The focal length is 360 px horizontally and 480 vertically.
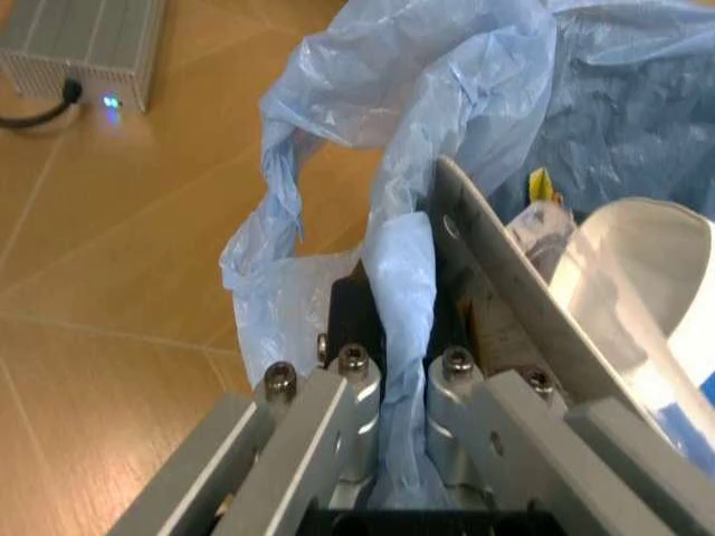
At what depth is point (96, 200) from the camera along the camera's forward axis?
1.275 feet

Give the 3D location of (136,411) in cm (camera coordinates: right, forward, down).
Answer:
(-19.9, 32.8, 9.7)

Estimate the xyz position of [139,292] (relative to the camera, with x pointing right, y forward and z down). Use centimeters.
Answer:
(-21.9, 36.6, 1.7)

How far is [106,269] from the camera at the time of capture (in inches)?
14.40

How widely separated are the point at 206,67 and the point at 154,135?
0.362 ft

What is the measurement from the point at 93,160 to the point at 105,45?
10.3 centimetres

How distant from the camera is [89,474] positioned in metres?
0.304

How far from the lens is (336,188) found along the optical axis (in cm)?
47.1

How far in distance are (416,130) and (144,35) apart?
0.466 metres

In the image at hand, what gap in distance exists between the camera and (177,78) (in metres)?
0.474

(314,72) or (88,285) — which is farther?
(88,285)

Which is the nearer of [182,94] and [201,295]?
[201,295]

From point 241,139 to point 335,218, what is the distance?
14.5cm

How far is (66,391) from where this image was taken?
32.0 cm

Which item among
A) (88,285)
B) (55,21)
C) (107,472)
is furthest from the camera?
(55,21)

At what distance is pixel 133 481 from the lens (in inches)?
12.21

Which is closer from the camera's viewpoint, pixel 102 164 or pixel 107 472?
pixel 107 472

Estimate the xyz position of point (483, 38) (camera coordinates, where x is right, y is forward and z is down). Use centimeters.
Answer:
(4.0, 11.2, -5.4)

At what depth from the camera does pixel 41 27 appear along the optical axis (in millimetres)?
401

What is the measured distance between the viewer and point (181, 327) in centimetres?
36.4

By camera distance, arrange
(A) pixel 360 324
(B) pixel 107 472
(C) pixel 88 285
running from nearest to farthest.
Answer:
(A) pixel 360 324, (B) pixel 107 472, (C) pixel 88 285

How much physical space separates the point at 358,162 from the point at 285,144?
1.169ft
